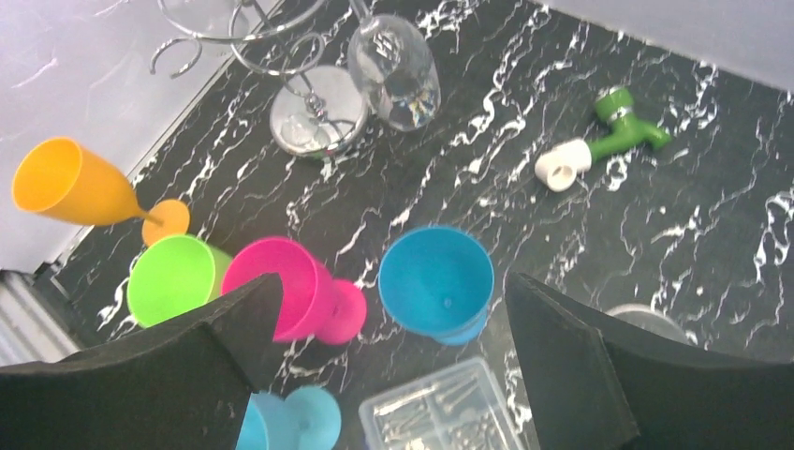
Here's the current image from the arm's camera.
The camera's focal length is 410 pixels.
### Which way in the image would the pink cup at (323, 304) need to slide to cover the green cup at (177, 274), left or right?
left

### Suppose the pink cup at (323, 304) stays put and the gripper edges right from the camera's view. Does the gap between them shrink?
no

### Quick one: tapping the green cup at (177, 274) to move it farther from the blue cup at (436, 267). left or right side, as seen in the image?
right

